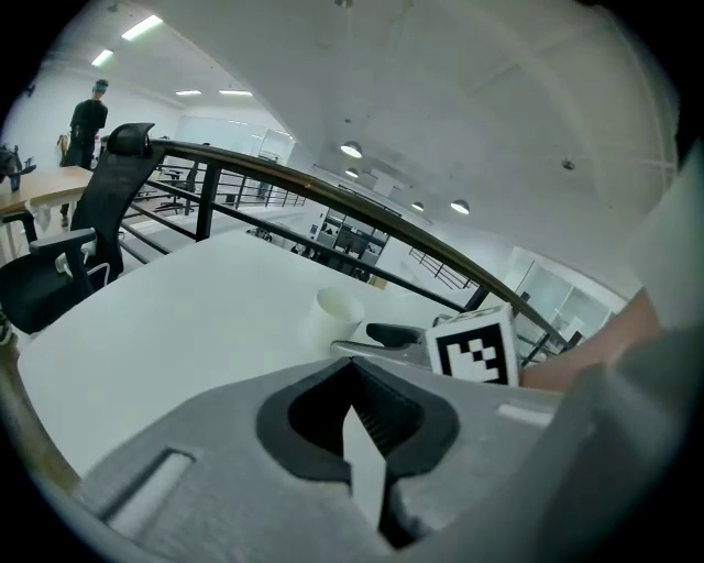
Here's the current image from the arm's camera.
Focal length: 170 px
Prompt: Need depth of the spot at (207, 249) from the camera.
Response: 31.9cm.

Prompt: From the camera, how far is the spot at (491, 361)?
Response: The depth is 9.4cm.

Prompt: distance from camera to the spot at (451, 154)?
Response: I'd say 315.0cm.

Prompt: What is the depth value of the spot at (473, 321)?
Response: 10.4cm, roughly.

